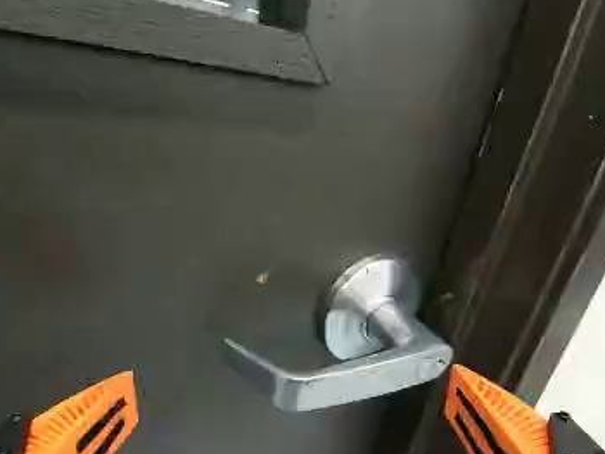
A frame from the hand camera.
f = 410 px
In camera coordinates, the lever handle @ (355, 384) has a depth of 225 millimetres.
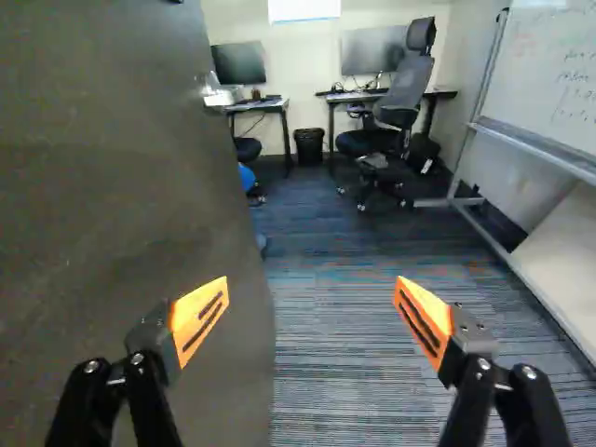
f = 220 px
In camera coordinates, the wall @ (298, 35) has a depth of 2248 millimetres.
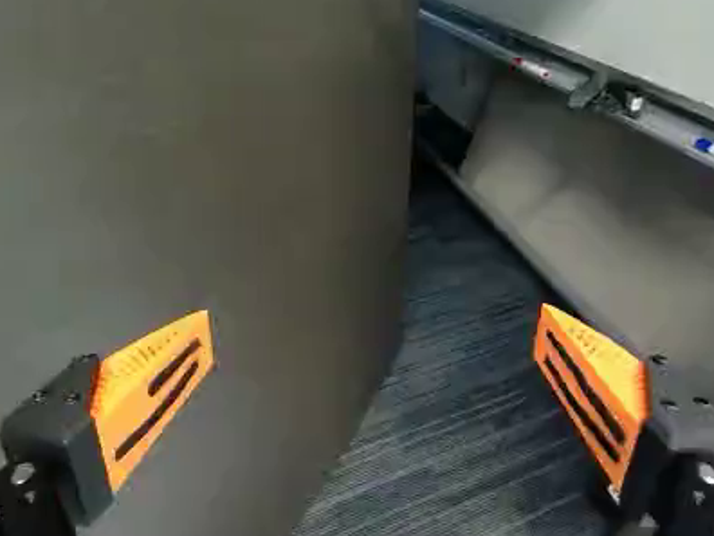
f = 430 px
In camera coordinates, the marker tray @ (657, 121) has a depth of 801 millimetres.
